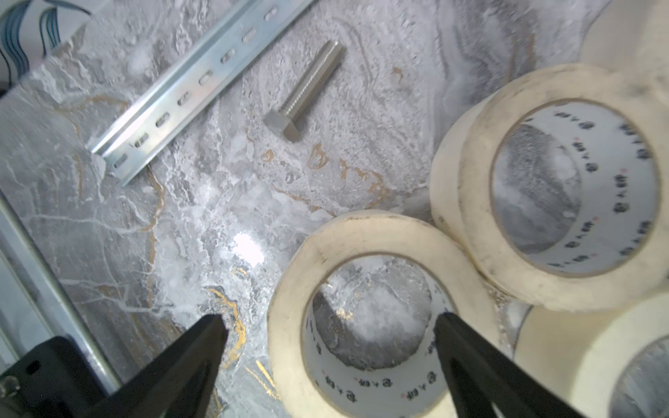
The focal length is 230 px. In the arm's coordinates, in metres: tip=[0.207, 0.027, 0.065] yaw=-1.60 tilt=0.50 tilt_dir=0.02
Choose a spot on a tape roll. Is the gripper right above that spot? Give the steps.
Tape roll: at (321, 388)
Going straight down, the gripper lands at: (331, 281)
Gap right in the image ≈ -0.004 m
Gap up in the image ≈ -0.041 m
Image right, in the arm's axes = (cos(yaw), sin(yaw)) = (cos(-1.60), sin(-1.60)) = (-0.029, -1.000)
Image up, in the arm's axes = (-sin(yaw), cos(yaw)) = (1.000, -0.029)
Move = gap right · image right + gap up · image up = -0.004 · (-0.029, -1.000) + (-0.041) · (1.000, -0.029) = (-0.041, 0.005) m
Target = tip + move = (0.207, 0.027) + (-0.041, 0.005) = (0.166, 0.032) m
Distance to move = √((-0.041)² + 0.005²) = 0.041 m
Lined up (within 0.02 m)? 0.041 ≥ 0.02, so no
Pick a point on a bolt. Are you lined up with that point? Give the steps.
Bolt: at (279, 119)
Going straight down, the gripper lands at: (331, 281)
Gap right in the image ≈ -0.029 m
Gap up in the image ≈ 0.092 m
Image right, in the arm's axes = (cos(yaw), sin(yaw)) = (cos(-1.60), sin(-1.60)) = (-0.029, -1.000)
Image up, in the arm's axes = (-sin(yaw), cos(yaw)) = (1.000, -0.029)
Move = gap right · image right + gap up · image up = -0.029 · (-0.029, -1.000) + 0.092 · (1.000, -0.029) = (0.093, 0.026) m
Target = tip + move = (0.207, 0.027) + (0.093, 0.026) = (0.300, 0.053) m
Distance to move = √(0.093² + 0.026²) = 0.097 m
Lined up (within 0.02 m)? 0.097 ≥ 0.02, so no
